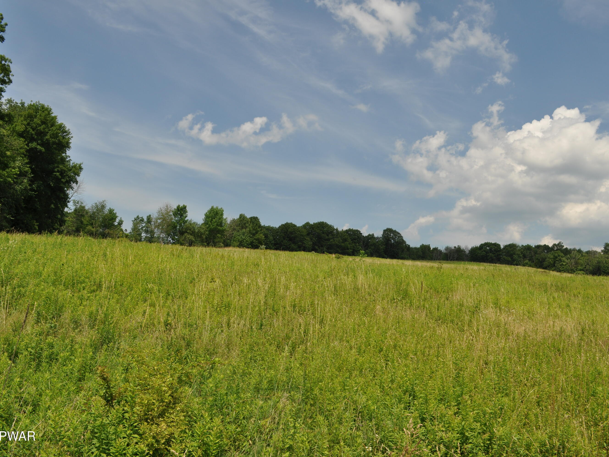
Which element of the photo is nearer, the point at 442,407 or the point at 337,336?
the point at 442,407

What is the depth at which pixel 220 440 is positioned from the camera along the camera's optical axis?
3.03 meters

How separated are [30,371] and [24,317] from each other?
7.20 ft

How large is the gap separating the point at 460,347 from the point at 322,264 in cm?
737

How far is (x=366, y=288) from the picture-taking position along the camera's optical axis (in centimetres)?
975

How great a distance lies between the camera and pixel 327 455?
3.08 meters

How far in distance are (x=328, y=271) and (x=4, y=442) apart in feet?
31.2

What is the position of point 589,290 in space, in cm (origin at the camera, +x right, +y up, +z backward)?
(1240, -272, -1432)

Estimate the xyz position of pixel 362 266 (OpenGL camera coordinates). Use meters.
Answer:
(2.37, -1.59, -13.30)

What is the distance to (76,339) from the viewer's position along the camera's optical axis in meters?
5.22

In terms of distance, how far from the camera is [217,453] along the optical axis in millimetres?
2960

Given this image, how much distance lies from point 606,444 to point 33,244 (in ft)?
44.2

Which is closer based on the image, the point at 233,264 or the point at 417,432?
the point at 417,432

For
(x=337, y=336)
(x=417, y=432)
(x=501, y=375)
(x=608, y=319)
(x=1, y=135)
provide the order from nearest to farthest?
(x=417, y=432)
(x=501, y=375)
(x=337, y=336)
(x=608, y=319)
(x=1, y=135)

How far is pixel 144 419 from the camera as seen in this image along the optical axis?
3.20 meters

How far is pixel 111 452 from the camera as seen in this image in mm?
2745

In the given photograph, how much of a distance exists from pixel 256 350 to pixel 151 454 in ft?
8.13

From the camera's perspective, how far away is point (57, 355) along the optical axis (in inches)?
186

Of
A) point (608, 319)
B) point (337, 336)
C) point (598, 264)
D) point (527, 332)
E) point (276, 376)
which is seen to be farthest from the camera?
point (598, 264)

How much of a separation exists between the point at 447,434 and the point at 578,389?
3.08 m

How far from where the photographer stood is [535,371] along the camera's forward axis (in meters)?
5.43

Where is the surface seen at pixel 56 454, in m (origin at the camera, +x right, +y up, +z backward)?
(-2.06, -1.87, -2.66)

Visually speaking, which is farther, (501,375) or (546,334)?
(546,334)
